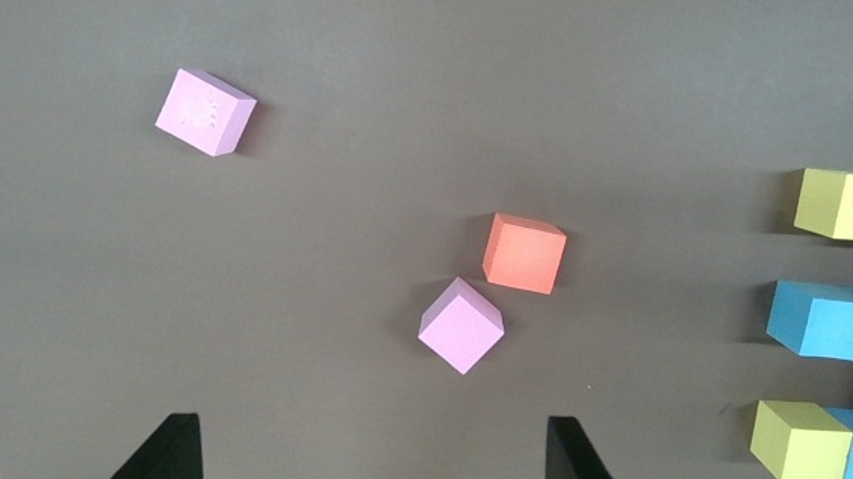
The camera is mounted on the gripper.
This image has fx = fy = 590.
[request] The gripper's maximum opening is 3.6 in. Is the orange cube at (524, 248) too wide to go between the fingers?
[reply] Nope.
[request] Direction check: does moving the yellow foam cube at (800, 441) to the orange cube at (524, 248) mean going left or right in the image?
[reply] left
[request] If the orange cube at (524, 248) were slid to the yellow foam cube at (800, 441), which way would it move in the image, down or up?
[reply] down
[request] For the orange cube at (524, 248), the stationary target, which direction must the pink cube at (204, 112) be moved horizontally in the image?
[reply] right
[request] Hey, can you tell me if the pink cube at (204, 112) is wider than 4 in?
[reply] Nope.
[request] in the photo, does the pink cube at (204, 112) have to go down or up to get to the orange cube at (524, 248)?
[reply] down
